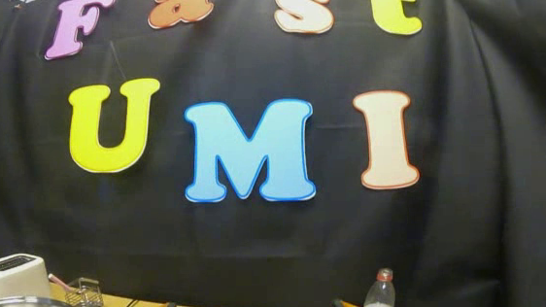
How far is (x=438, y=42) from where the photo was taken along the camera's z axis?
60.2cm

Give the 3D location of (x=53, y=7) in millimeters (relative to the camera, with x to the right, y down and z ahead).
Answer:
(-475, -386, 498)

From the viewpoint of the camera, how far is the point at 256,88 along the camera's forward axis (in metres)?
0.624

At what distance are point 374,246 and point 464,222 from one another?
0.212 meters

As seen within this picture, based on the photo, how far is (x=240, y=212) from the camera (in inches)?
24.52

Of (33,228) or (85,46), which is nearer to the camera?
(85,46)

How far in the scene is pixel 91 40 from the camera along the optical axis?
1.815ft

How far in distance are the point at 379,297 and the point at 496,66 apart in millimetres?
579

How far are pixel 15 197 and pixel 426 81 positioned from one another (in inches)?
42.60

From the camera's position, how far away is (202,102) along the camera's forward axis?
0.628m

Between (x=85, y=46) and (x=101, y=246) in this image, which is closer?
(x=85, y=46)

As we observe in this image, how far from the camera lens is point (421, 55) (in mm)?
606

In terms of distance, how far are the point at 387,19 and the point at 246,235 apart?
24.29 inches

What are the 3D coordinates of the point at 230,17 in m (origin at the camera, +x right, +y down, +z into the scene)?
(-0.086, -0.332, 0.611)

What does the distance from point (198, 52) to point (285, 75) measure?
0.629 feet

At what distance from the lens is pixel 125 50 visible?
587mm

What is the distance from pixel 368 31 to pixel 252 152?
0.389 meters

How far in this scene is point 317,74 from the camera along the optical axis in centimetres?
61.7

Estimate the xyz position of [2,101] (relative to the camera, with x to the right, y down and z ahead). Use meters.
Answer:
(-0.642, -0.160, 0.533)

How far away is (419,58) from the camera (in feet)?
1.990
